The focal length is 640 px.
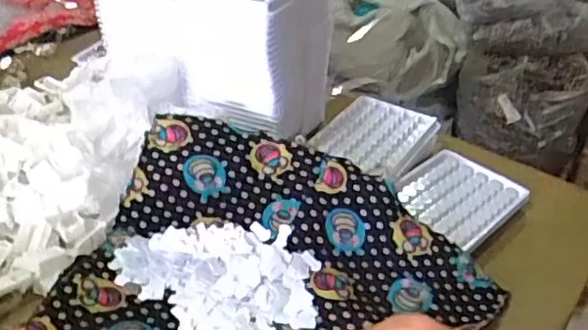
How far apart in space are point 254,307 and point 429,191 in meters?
0.205

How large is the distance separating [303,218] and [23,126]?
280 millimetres

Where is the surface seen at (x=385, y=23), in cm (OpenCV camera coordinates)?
(24.0, -36.6, 167.6)

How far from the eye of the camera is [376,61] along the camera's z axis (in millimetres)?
1690

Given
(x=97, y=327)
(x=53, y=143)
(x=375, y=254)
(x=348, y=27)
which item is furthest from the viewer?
(x=348, y=27)

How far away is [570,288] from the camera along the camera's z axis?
487 millimetres

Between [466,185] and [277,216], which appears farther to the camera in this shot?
[466,185]

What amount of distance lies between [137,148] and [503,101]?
1315 millimetres

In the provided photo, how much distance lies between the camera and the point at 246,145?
1.697ft

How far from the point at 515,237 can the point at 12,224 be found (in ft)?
1.323

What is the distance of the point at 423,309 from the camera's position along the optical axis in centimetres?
45.8

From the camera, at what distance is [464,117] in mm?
1672

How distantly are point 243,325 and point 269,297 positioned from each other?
0.101 ft

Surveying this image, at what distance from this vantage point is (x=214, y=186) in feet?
1.637

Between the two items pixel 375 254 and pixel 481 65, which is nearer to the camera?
pixel 375 254

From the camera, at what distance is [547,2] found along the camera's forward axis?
1616mm

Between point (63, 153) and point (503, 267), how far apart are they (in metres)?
0.367

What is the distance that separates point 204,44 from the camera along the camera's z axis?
21.86 inches

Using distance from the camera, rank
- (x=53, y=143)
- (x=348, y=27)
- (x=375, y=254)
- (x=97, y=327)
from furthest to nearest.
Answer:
(x=348, y=27) → (x=53, y=143) → (x=375, y=254) → (x=97, y=327)

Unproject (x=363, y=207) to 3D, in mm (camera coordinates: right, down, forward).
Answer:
(53, 32, 489)

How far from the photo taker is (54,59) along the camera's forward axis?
0.770m

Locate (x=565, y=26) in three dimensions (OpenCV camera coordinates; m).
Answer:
(0.698, -0.354, 1.620)
